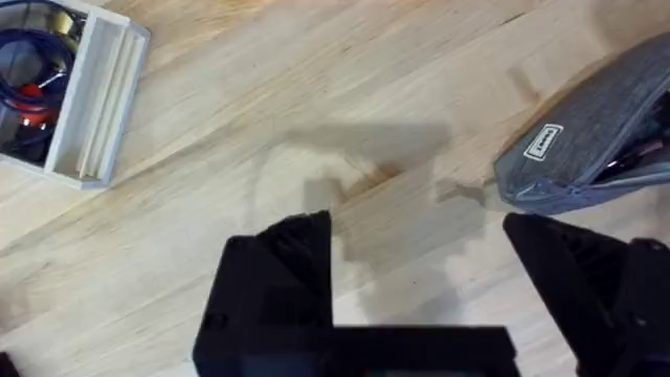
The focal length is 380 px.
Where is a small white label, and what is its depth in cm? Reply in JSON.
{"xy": [538, 148], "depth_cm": 36.1}
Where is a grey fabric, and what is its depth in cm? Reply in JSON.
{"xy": [548, 186], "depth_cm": 32.8}
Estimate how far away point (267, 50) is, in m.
0.42
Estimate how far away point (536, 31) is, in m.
0.40
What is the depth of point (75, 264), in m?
0.44
